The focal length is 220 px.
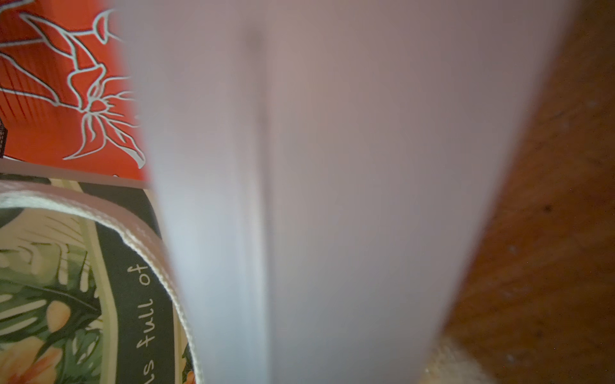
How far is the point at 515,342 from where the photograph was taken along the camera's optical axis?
65mm

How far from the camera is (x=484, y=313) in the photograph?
7.0 centimetres

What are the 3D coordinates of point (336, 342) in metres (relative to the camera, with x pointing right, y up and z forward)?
(0.013, -0.053, 0.079)

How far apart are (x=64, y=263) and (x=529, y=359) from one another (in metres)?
0.249

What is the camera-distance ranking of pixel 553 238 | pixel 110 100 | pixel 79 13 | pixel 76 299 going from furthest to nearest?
pixel 110 100
pixel 79 13
pixel 76 299
pixel 553 238

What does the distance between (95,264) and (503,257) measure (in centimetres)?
24.0

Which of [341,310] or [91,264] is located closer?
[341,310]

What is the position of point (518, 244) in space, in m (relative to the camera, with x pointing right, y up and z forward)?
(0.063, -0.015, 0.062)

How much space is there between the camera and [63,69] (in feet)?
1.476

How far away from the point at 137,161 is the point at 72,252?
2.099ft

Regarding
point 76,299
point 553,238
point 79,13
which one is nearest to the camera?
point 553,238

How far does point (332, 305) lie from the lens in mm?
78

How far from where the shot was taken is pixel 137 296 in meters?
0.177

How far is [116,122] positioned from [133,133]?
0.046 meters

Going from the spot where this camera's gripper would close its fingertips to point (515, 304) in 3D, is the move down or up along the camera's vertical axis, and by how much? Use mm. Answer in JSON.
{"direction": "up", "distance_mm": 18}

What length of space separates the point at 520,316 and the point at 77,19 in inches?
27.26

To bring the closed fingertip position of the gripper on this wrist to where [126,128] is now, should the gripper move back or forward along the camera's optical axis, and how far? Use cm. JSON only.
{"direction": "forward", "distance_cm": 49.7}

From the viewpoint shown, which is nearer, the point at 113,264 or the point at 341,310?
the point at 341,310

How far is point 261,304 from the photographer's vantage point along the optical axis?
8.6 centimetres

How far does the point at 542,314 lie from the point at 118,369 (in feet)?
0.805

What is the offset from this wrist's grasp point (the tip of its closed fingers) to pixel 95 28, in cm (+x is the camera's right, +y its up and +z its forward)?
(-41.2, 34.9, 33.4)

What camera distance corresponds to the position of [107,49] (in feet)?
1.506

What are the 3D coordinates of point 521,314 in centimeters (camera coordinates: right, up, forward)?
(6.5, -3.5, 6.4)

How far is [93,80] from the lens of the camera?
0.485 m

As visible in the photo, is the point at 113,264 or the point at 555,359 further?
the point at 113,264

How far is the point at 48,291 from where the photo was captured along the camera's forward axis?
139 millimetres

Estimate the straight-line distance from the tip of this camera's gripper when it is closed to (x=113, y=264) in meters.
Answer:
0.168
